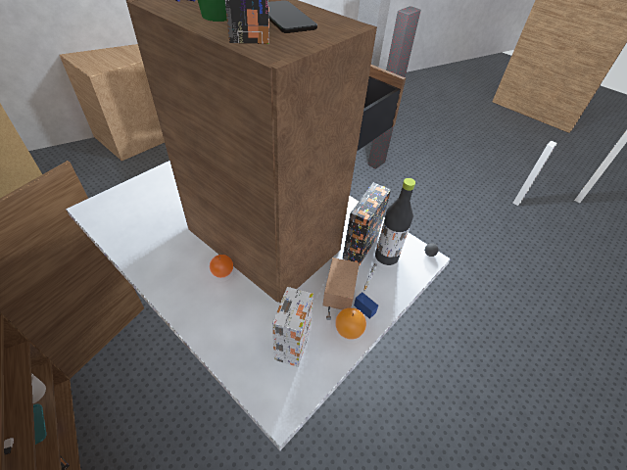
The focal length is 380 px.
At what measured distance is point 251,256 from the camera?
39.94 inches

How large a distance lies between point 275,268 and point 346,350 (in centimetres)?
27.9

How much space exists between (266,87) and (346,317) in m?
0.589

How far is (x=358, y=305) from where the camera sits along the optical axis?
105.7cm

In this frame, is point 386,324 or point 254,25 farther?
point 386,324

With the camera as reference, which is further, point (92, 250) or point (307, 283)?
point (92, 250)

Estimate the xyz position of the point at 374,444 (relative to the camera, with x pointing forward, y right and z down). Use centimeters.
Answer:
(164.5, 26.5, 90.4)

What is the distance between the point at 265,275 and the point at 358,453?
1.061 metres

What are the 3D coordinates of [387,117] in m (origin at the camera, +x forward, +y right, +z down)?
(1.036, 0.201, -0.319)

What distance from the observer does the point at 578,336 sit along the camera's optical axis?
2.059m

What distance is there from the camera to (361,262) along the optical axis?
3.854 ft

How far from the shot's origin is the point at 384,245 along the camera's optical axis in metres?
1.126

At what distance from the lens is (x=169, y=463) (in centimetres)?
155.5

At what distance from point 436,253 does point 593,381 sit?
4.589 feet

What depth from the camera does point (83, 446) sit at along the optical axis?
1581 mm

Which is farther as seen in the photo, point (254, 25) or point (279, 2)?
point (279, 2)

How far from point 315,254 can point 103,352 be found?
54.89 inches

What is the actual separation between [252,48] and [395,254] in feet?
2.356

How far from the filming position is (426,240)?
97.73 inches

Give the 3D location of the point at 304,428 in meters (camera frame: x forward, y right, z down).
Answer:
(1.673, -0.041, 0.850)

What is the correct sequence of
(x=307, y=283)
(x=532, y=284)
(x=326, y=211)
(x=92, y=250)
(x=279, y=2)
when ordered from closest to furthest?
(x=279, y=2) < (x=326, y=211) < (x=307, y=283) < (x=92, y=250) < (x=532, y=284)

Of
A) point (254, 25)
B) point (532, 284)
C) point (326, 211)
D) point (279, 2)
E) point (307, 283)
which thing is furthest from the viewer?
point (532, 284)

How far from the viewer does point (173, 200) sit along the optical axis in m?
1.325
